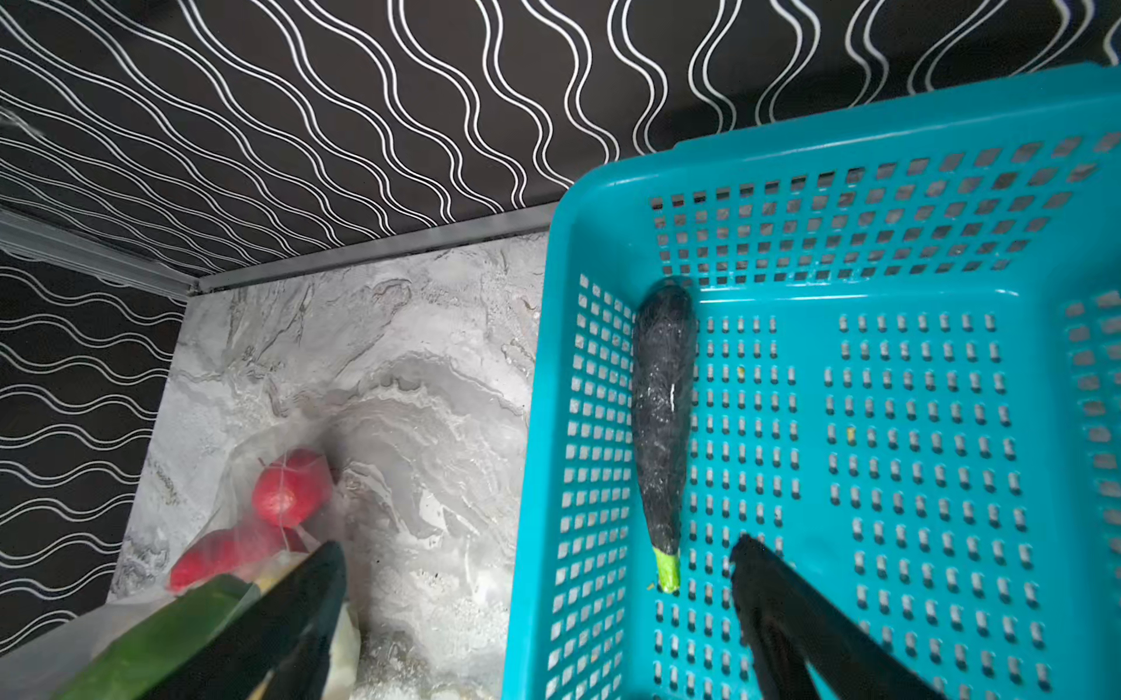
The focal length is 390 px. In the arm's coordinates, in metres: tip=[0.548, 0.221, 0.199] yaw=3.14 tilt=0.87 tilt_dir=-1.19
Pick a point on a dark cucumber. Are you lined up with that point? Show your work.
Dark cucumber: at (664, 412)
Going straight down, the gripper lands at: (644, 513)
Offset right in the picture ≈ 0.018 m
Offset up in the picture ≈ 0.053 m
Picture right, in the arm's axes = (cos(yaw), sin(yaw)) = (cos(3.14), sin(3.14)) = (-1.000, 0.002)
Picture up, in the arm's axes = (-sin(yaw), cos(yaw)) = (-0.002, -1.000)
Move = offset right × picture right + offset up × picture up = 0.018 × (-1.000, 0.002) + 0.053 × (-0.002, -1.000) = (-0.018, -0.053) m
Target = tip + move = (0.548, 0.221) + (-0.018, -0.053) = (0.530, 0.168) m
Length of the move = √((-0.018)² + (-0.053)²) = 0.056 m
Lined up (within 0.02 m)? 0.056 ≥ 0.02, so no
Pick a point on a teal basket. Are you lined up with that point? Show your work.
Teal basket: at (850, 115)
Going straight down, the gripper lands at: (644, 513)
Offset right in the picture ≈ 0.112 m
Offset up in the picture ≈ 0.151 m
Picture right, in the arm's axes = (cos(yaw), sin(yaw)) = (cos(3.14), sin(3.14)) = (-1.000, 0.002)
Picture up, in the arm's axes = (-sin(yaw), cos(yaw)) = (-0.002, -1.000)
Move = offset right × picture right + offset up × picture up = 0.112 × (-1.000, 0.002) + 0.151 × (-0.002, -1.000) = (-0.112, -0.151) m
Target = tip + move = (0.548, 0.221) + (-0.112, -0.151) = (0.436, 0.070) m
Length of the move = √((-0.112)² + (-0.151)²) = 0.188 m
Lined up (within 0.02 m)? 0.188 ≥ 0.02, so no
